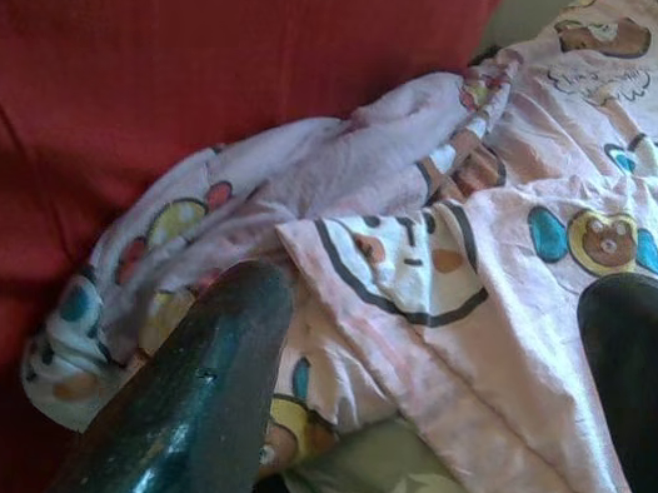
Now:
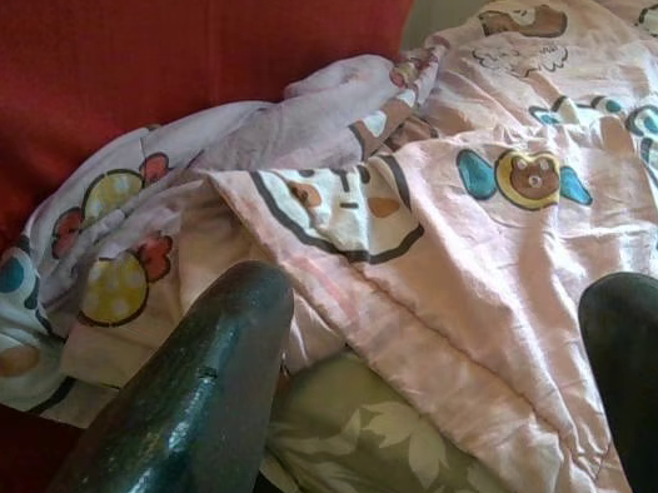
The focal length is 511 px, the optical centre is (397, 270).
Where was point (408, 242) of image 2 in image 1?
[470, 305]
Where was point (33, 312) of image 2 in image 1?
[94, 341]
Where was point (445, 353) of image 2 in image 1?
[500, 435]
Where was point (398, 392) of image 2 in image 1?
[447, 468]
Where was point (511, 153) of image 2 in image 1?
[586, 213]
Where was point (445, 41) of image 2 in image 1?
[520, 57]
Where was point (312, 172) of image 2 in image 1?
[377, 220]
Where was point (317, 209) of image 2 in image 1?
[380, 265]
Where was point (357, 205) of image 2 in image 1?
[421, 262]
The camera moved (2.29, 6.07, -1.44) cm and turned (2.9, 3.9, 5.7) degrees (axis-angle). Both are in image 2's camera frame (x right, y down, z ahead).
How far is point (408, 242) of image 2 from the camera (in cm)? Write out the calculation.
Same point in image 1: (470, 305)
Lens distortion: small
Without the rotation = (470, 305) rotated by (-2.9, -3.9, -5.7) degrees = (439, 325)
Parallax in y = 325 - 242 = 83 px
Pixels from centre = 325 - 270 = 55 px
Depth = (focal length * move down - pixels from centre * move ahead) / parallax = (511 * 6.07 - 55 * (-1.44)) / 83 = (3101.77 - (-79.2)) / 83 = 3180.97 / 83 = 38.3 cm
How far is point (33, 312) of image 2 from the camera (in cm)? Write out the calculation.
Same point in image 1: (94, 341)
Lens distortion: small
Without the rotation = (94, 341) rotated by (-2.9, -3.9, -5.7) degrees = (52, 405)
Parallax in y = 405 - 312 = 93 px
Pixels from centre = 405 - 270 = 135 px
Depth = (focal length * move down - pixels from centre * move ahead) / parallax = (511 * 6.07 - 135 * (-1.44)) / 93 = (3101.77 - (-194.4)) / 93 = 3296.17 / 93 = 35.4 cm
